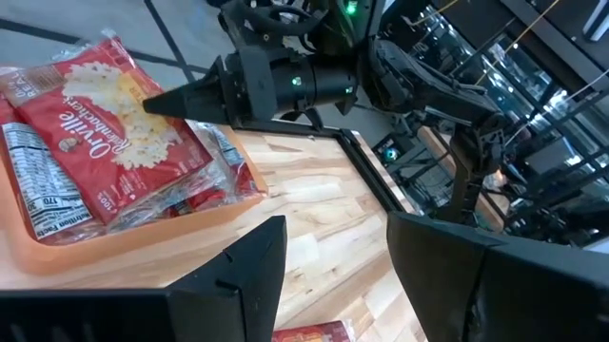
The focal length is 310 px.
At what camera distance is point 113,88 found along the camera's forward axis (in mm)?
297

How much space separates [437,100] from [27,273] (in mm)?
432

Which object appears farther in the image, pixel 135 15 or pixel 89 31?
pixel 135 15

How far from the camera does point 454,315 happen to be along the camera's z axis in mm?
66

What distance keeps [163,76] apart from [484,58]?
3.885 m

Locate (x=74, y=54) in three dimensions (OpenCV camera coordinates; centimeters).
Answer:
(-22.7, -11.8, 29.7)

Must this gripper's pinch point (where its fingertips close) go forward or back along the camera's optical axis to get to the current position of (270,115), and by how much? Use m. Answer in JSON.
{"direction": "forward", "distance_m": 0.159}

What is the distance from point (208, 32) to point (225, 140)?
2.705 m

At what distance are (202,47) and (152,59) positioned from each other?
615 millimetres

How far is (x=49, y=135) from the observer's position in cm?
25.6

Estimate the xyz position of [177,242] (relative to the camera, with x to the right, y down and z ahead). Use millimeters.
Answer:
(-154, 80, 364)

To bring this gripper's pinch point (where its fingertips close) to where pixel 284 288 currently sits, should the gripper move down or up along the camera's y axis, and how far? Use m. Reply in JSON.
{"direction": "down", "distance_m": 0.140}

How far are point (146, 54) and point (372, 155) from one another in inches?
65.50

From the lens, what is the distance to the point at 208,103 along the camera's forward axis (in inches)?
10.74

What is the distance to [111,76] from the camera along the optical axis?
300mm

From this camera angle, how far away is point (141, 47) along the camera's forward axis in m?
1.930

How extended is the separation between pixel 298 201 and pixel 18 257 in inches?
16.15

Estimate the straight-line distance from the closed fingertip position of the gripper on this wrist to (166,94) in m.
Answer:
0.227

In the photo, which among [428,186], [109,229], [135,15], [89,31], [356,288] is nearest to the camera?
[109,229]

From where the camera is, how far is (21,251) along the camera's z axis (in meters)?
0.229

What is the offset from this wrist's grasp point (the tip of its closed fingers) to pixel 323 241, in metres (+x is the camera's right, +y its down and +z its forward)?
(0.019, 0.103, 0.455)

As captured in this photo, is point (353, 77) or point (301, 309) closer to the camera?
point (353, 77)

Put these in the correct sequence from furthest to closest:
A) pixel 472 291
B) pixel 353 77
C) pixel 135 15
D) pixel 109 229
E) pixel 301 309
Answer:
pixel 135 15, pixel 301 309, pixel 353 77, pixel 109 229, pixel 472 291

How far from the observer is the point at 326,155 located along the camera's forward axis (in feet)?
2.684

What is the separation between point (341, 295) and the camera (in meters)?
0.502

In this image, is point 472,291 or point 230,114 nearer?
point 472,291

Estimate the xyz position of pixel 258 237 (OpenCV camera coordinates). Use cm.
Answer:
(-1.3, 1.7, 8.3)
